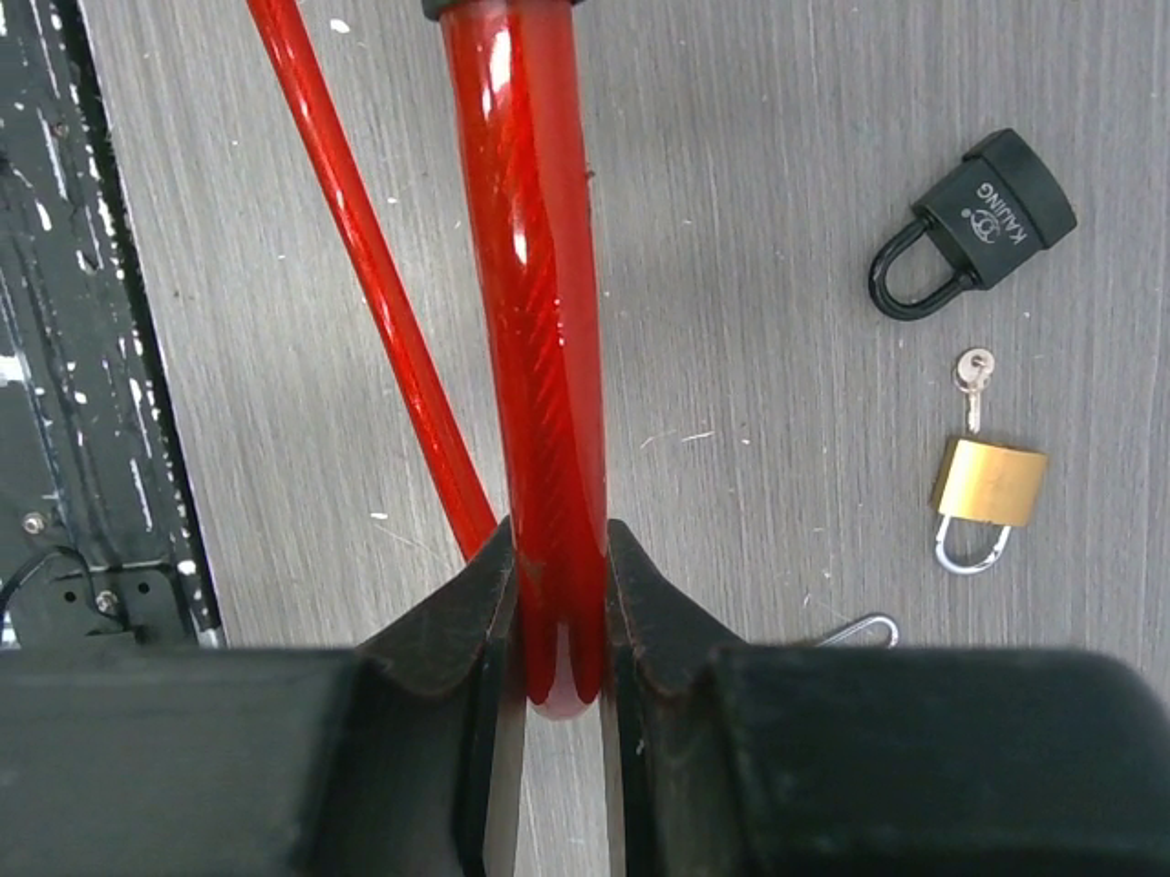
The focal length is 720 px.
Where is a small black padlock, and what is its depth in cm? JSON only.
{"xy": [997, 211], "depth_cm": 32.1}
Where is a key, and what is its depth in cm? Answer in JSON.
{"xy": [977, 364], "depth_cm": 36.0}
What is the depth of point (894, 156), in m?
0.340
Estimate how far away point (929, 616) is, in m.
0.392
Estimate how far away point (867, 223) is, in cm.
34.7
